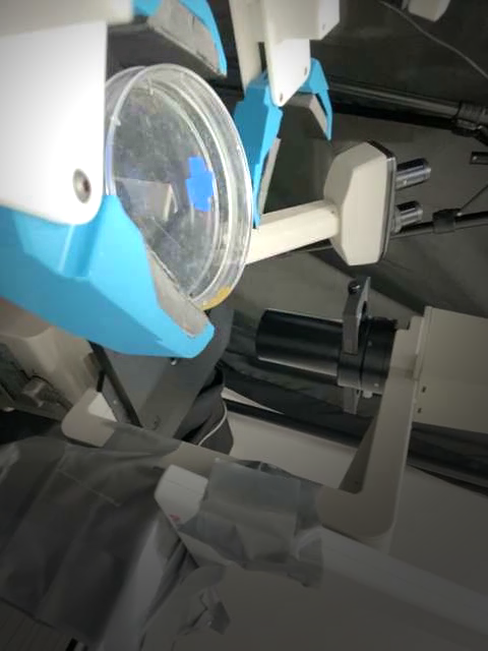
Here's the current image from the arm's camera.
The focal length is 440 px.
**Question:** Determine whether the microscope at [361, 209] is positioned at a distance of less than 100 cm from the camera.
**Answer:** yep

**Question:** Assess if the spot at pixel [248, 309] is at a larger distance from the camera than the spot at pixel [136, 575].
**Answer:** yep

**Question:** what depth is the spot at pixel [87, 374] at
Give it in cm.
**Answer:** 35.6 cm

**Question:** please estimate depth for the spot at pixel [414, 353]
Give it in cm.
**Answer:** 31.3 cm

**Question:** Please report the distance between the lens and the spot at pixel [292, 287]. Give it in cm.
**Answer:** 115.7 cm

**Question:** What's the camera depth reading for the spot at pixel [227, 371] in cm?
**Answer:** 134.1 cm

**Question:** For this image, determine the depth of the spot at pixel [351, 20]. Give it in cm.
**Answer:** 77.1 cm

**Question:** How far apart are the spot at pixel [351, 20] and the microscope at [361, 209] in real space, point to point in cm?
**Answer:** 48.4 cm

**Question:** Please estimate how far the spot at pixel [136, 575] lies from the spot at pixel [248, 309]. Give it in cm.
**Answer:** 107.4 cm

